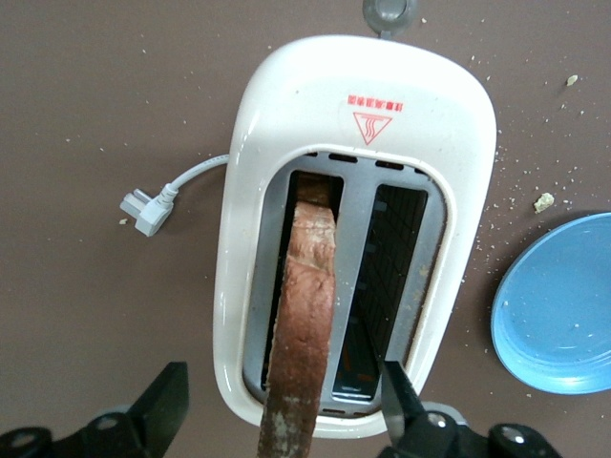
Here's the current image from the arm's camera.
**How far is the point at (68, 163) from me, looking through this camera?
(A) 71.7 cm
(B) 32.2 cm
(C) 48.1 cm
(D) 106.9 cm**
B

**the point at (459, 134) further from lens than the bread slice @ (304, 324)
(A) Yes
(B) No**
A

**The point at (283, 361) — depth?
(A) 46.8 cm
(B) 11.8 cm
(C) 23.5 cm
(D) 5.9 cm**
B

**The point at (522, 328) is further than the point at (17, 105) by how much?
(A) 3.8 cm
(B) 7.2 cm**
B

